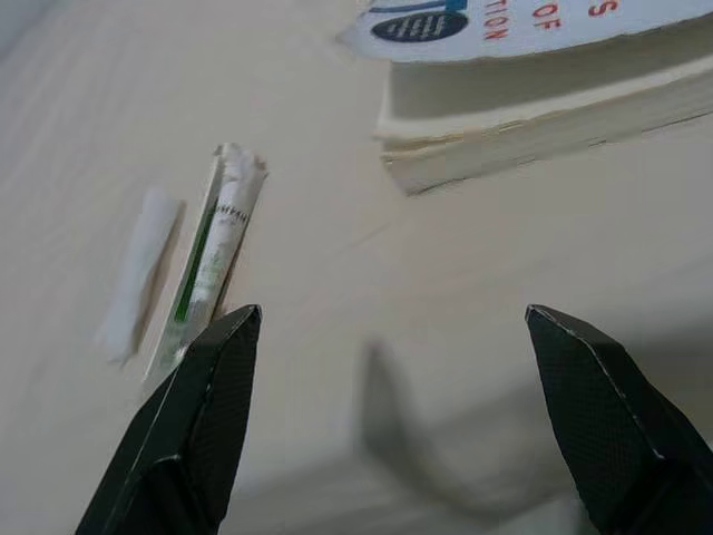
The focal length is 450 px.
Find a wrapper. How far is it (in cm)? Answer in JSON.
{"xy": [139, 273], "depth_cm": 27.4}
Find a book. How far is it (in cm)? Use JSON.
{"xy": [535, 100], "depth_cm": 15.3}
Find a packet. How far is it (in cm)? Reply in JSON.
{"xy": [213, 260], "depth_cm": 23.8}
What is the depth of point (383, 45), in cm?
17.2
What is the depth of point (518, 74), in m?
0.155
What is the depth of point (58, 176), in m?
0.441
